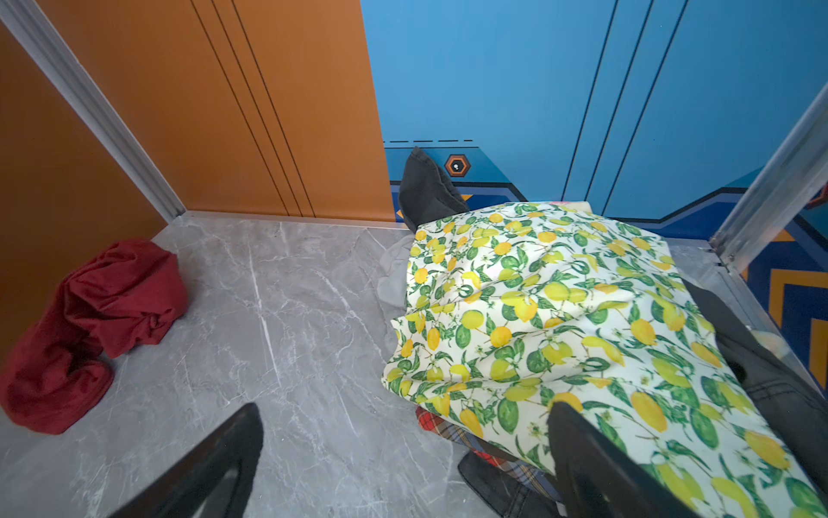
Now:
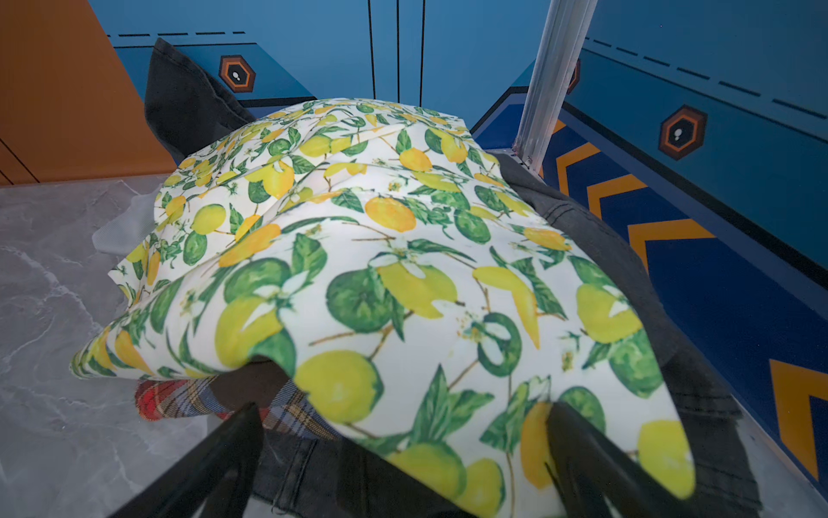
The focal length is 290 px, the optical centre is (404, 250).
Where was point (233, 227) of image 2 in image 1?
[488, 330]
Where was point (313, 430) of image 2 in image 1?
[534, 485]
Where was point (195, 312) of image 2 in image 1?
[542, 441]
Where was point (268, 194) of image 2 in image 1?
[517, 317]
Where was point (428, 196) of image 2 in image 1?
[668, 391]
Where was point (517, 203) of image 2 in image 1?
[737, 397]
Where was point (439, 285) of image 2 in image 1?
[692, 486]
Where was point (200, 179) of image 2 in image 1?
[435, 256]
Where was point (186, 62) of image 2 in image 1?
[427, 160]
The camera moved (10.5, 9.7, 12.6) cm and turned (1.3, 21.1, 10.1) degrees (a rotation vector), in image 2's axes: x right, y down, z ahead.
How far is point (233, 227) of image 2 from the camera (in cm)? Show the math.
In image 1: (488, 330)
Lens distortion: small
Corrected for the turn = (488, 330) rotated by (-1.3, -21.1, -10.1) degrees = (392, 327)
Parallax in x = 392 − 233 = 159 px
Pixels from centre = 392 − 404 = -12 px
Depth = (focal length × move right − pixels from centre × move ahead) ÷ parallax = (290 × 10.5 − (-12) × 12.6) ÷ 159 = (3045 − (-151.2)) ÷ 159 = 3196.2 ÷ 159 = 20.1 cm
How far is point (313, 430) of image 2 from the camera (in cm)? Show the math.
In image 1: (534, 485)
Lens distortion: small, but non-square pixels can throw off triangulation
Depth by eye ≈ 17.2 cm
